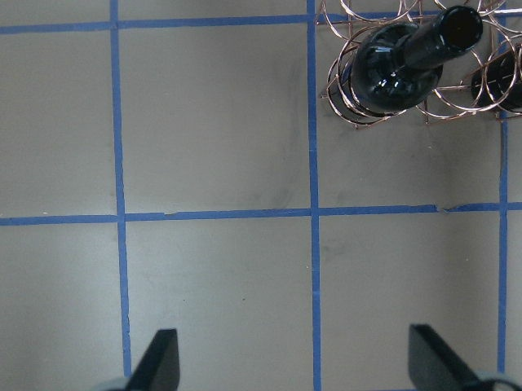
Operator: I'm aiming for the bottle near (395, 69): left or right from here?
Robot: In this image, the bottle near (395, 69) sits on the gripper's right.
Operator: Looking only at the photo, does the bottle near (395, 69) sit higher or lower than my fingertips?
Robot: In the photo, the bottle near (395, 69) appears higher than the fingertips.
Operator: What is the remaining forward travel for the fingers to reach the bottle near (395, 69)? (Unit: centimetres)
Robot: Looking down the gripper's axis, the fingertips are behind the bottle near (395, 69) by 13.8 centimetres.
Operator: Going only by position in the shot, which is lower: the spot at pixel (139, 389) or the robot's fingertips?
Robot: In the shot, the spot at pixel (139, 389) appears lower than the robot's fingertips.
